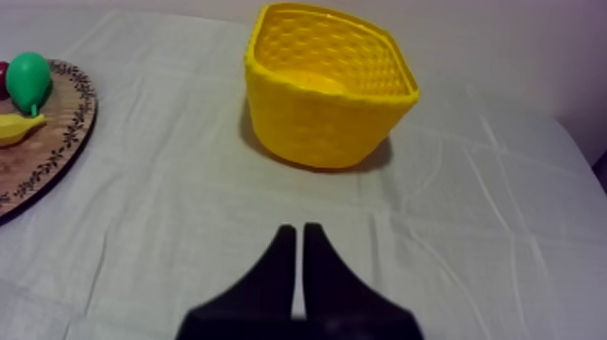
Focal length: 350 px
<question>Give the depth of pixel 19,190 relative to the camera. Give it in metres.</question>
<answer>Around 0.251 metres</answer>
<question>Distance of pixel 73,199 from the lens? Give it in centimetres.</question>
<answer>Around 27.5 centimetres</answer>
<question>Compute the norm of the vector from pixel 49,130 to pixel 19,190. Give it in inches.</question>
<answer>Around 3.6 inches</answer>
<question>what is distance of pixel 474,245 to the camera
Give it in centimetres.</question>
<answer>Around 35.9 centimetres</answer>
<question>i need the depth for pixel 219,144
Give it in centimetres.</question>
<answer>Around 37.0 centimetres</answer>
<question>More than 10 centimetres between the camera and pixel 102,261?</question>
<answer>Yes</answer>
